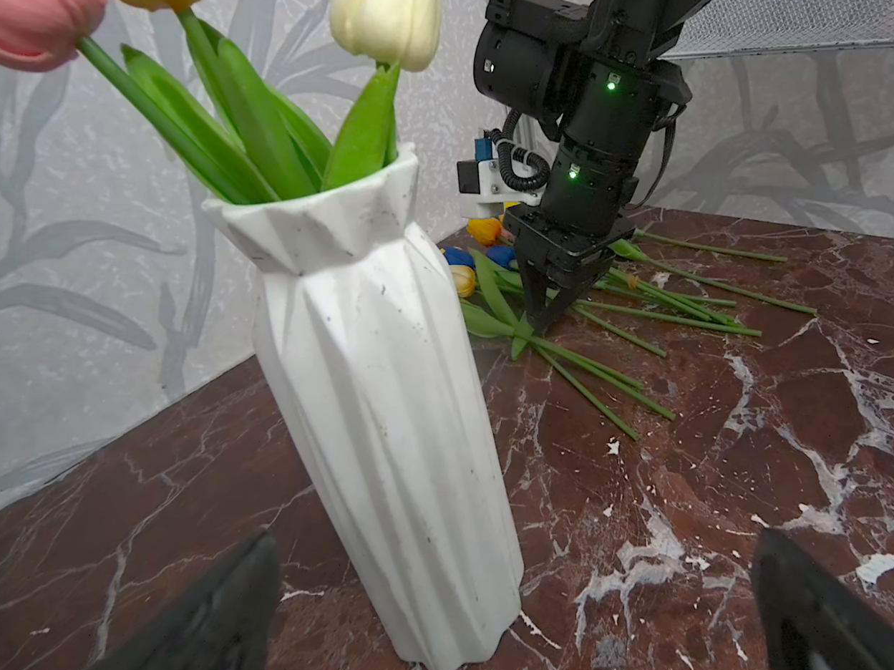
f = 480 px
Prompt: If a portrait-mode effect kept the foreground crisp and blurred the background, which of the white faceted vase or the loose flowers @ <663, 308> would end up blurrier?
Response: The loose flowers

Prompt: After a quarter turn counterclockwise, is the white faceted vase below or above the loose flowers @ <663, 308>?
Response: Below

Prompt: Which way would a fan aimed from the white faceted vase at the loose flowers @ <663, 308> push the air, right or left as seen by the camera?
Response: Right

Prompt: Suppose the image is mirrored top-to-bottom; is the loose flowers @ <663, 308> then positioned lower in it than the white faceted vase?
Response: Yes

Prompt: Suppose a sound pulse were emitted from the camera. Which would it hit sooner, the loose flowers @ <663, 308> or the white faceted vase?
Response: The white faceted vase

